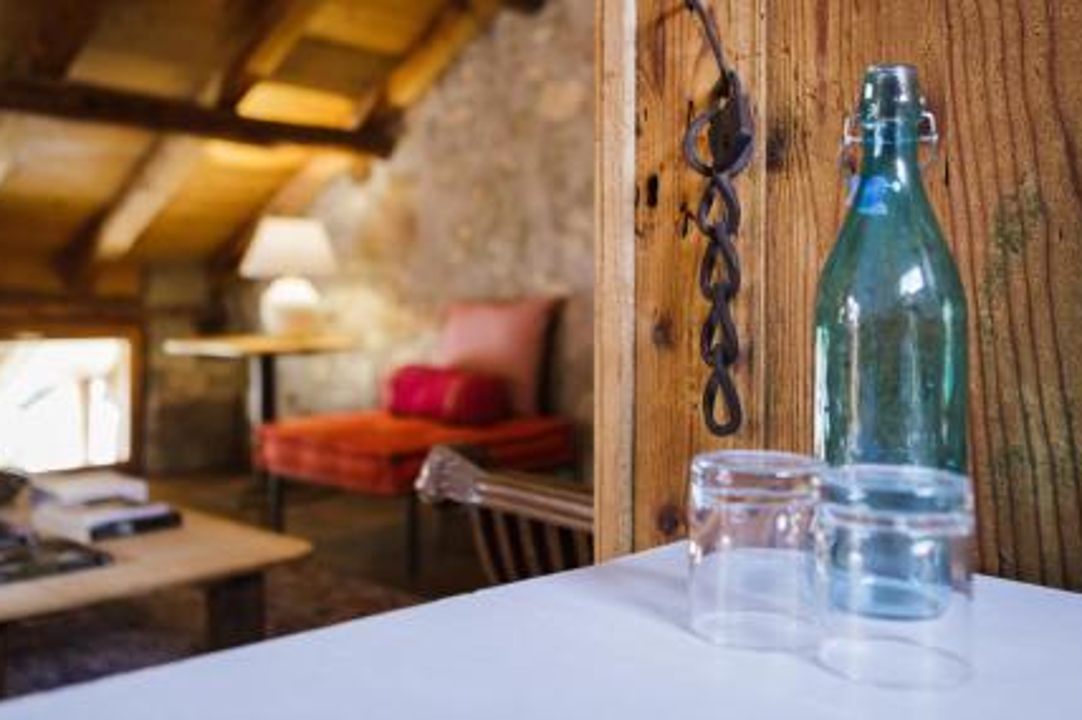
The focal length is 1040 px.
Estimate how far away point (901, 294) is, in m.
0.634
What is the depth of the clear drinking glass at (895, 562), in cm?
53.0
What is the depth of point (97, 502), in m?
2.584
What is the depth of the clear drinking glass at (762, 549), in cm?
59.6
